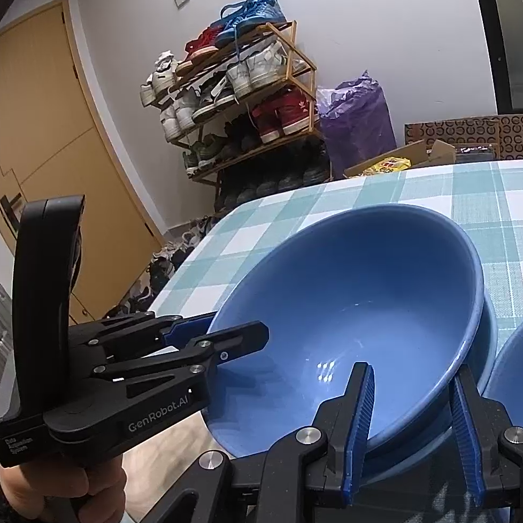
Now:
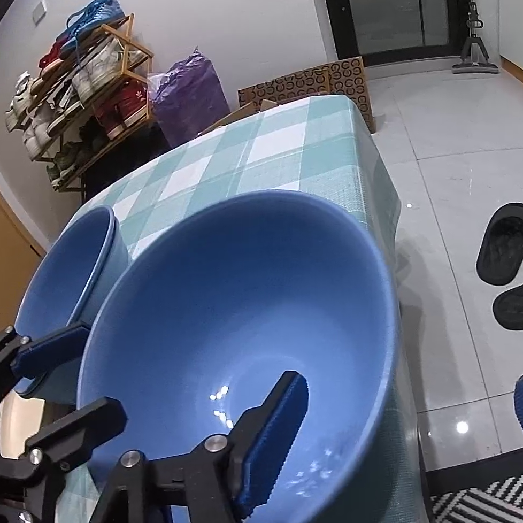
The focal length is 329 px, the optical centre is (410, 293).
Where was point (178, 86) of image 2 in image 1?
[354, 107]
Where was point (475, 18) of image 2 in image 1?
out of view
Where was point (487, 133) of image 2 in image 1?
out of view
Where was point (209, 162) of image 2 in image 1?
[453, 204]
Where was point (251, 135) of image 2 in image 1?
[496, 187]
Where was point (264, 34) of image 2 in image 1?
[437, 73]
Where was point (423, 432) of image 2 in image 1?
out of view
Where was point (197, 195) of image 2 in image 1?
hidden
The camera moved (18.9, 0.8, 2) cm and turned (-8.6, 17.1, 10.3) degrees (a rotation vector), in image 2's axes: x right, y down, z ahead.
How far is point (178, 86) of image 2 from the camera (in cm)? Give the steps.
In image 1: (354, 107)
Lens distortion: too large to triangulate
Depth ≈ 64.7 cm
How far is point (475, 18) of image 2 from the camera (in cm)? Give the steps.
In image 1: out of view, so can't triangulate
Depth ≈ 129.5 cm
